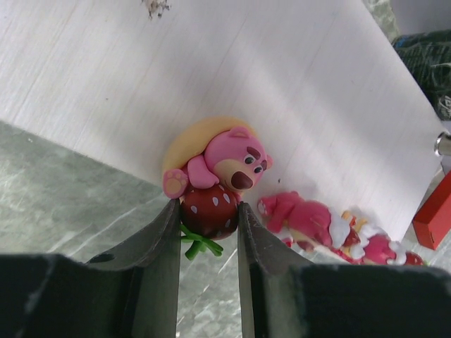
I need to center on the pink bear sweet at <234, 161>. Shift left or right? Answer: Right
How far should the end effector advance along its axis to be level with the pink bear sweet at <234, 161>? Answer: 0.9 cm
